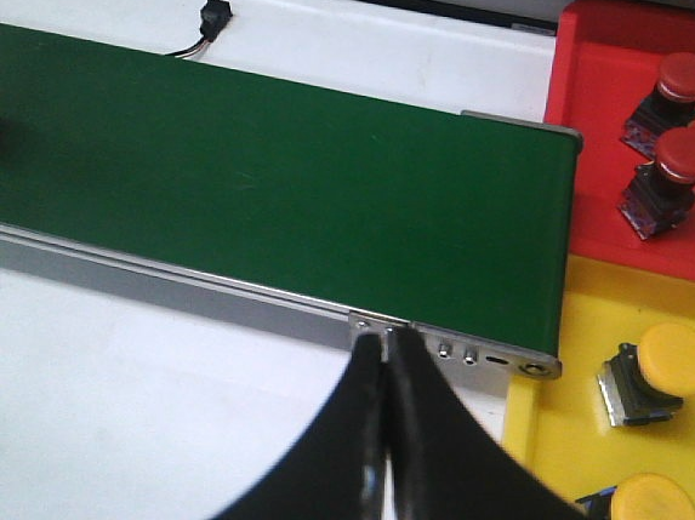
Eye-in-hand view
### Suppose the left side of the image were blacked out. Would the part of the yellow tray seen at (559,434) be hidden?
No.

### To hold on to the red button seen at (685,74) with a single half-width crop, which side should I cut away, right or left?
Left.

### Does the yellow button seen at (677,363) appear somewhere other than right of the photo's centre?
No.

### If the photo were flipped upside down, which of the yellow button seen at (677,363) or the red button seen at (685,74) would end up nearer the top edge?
The yellow button.

